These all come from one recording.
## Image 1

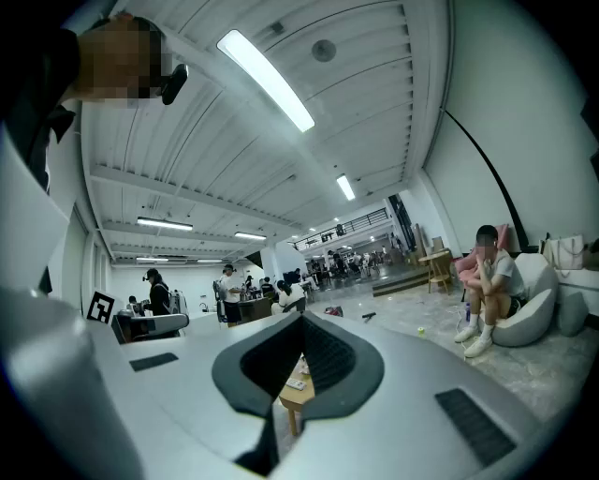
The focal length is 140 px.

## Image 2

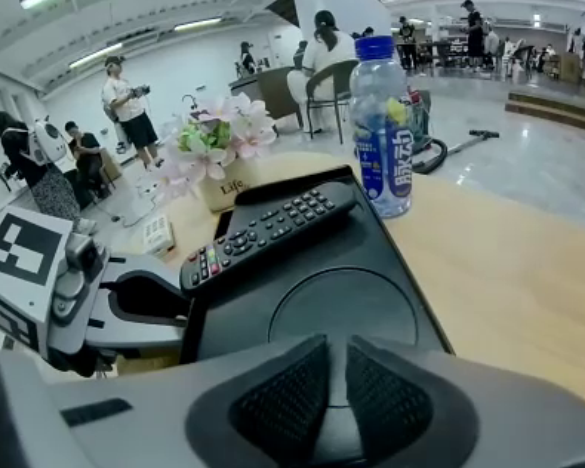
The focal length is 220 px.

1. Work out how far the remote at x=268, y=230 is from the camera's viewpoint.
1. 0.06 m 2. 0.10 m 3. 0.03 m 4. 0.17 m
4.
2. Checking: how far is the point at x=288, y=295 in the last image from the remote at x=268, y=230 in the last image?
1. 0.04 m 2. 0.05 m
2.
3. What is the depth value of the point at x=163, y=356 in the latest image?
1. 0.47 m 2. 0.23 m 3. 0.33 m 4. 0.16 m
4.
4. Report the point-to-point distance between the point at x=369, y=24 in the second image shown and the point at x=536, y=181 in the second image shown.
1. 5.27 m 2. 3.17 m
1.
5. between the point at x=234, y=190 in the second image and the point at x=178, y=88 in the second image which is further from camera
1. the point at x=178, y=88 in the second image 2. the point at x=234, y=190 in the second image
1.
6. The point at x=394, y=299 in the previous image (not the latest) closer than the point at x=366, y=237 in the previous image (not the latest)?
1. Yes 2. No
1.
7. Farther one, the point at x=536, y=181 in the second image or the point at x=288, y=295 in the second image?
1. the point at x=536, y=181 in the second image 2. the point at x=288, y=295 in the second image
1.
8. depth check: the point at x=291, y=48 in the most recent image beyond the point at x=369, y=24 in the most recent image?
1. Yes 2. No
1.
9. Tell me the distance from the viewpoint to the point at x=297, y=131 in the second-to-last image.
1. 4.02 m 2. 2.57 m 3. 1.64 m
3.
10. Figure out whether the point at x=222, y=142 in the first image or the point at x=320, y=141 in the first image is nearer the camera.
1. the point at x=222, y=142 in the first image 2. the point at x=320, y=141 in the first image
1.
